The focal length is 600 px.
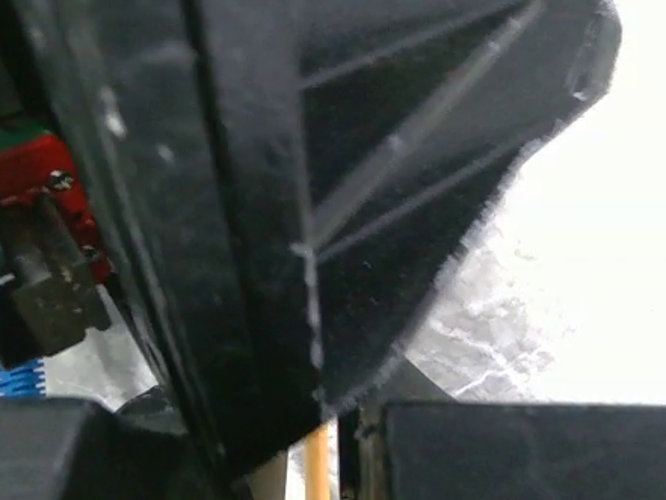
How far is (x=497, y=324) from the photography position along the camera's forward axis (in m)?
0.175

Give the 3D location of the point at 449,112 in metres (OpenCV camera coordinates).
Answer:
(0.014, -0.017, 0.071)

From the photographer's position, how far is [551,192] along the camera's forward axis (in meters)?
0.172

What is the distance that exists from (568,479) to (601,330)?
0.154 m

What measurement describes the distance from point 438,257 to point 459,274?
107mm

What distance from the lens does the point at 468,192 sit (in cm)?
7.8

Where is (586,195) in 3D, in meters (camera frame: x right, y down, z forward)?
(0.073, -0.016, 0.170)

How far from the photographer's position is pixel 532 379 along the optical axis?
17.4cm

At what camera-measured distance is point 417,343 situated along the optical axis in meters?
0.179

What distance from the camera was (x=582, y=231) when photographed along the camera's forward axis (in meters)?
0.171

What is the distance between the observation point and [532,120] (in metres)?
0.084

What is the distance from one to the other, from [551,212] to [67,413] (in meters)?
0.160

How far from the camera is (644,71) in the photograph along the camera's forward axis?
0.548 feet

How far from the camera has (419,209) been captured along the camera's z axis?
74mm

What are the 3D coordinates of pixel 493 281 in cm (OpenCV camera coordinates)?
(4.7, 0.9, 17.5)

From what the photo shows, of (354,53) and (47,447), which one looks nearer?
(47,447)

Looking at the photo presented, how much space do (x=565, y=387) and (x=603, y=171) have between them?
6.3 cm

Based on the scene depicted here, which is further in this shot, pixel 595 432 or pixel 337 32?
pixel 337 32

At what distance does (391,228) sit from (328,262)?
10mm

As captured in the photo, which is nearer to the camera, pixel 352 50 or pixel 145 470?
pixel 145 470

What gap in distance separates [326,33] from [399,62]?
11 mm
